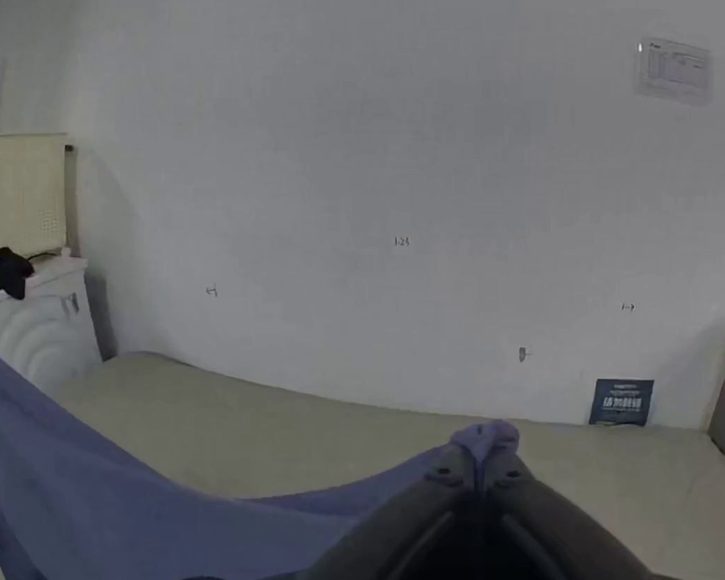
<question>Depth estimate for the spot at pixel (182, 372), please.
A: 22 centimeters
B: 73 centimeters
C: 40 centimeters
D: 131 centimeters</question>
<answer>D</answer>
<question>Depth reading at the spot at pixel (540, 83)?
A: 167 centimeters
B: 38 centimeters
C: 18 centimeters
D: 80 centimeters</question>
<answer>D</answer>
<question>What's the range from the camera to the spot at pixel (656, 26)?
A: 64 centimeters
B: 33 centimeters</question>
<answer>A</answer>
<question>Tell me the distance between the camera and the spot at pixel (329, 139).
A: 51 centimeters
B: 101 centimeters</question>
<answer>B</answer>
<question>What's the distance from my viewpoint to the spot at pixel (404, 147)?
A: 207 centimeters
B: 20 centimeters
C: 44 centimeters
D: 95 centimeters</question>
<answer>D</answer>
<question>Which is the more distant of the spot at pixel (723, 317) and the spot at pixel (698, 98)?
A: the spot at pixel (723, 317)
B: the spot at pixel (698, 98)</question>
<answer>A</answer>
